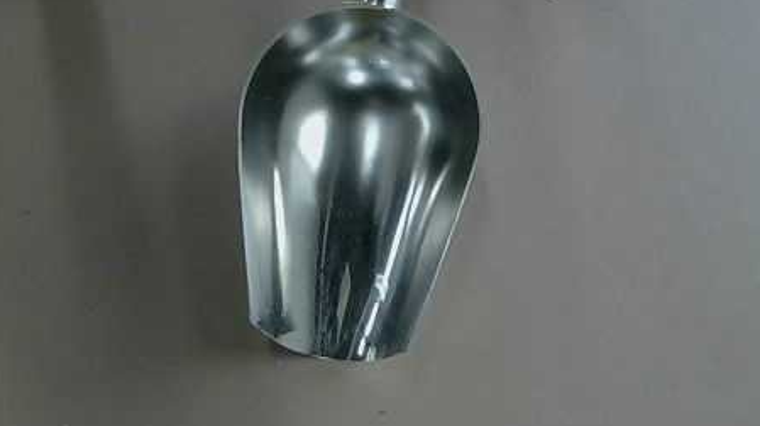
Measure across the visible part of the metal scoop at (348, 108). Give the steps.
True span: about 9.3 cm
Opposite edges: (242, 108), (476, 108)
Apparent span = 476 - 242 = 234 px
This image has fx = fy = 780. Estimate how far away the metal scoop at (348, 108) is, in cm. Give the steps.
Distance from the camera = focal length * true span / apparent span = 780 * 9.3 / 234 = 31.0 cm
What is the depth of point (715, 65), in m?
0.350
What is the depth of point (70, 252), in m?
0.353
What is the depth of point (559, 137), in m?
0.350
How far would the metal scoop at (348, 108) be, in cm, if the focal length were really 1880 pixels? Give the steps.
Distance from the camera = focal length * true span / apparent span = 1880 * 9.3 / 234 = 74.7 cm
